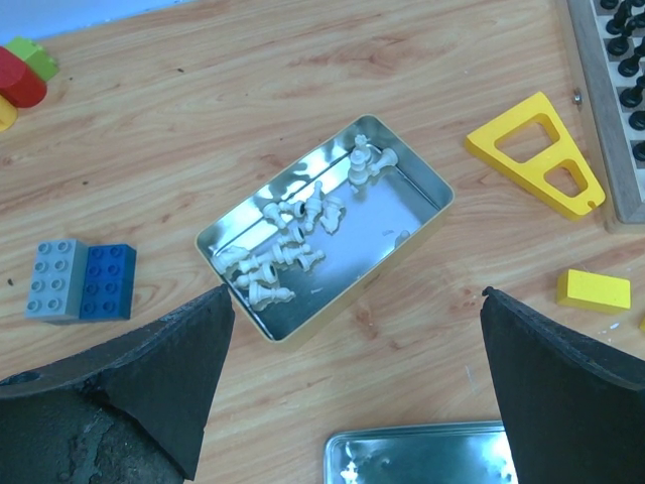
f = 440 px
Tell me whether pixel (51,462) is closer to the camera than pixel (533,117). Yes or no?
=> yes
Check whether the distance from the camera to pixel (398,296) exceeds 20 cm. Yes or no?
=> yes
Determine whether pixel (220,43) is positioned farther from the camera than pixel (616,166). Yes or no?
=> yes
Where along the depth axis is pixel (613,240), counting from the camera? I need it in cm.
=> 36.9 cm
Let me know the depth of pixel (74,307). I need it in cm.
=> 36.8 cm
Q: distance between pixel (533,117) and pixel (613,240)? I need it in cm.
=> 13.8 cm
